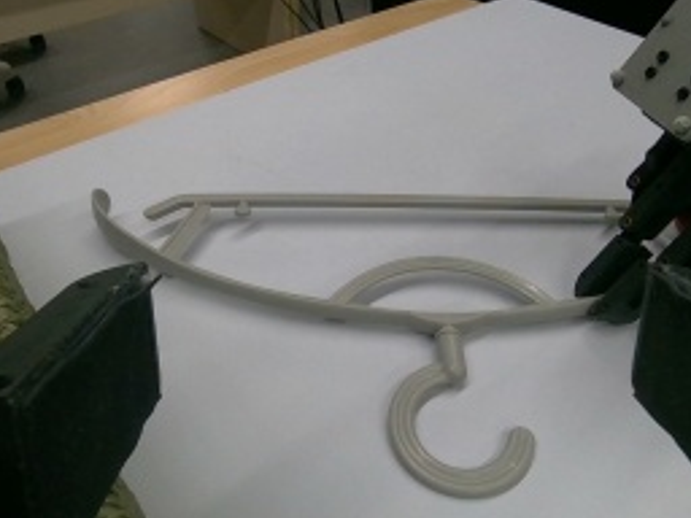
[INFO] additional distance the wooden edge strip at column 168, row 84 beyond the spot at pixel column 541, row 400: 26.5 centimeters
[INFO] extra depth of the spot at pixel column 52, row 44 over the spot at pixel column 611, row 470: 174.9 centimeters
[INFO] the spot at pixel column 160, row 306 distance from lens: 31.7 centimeters
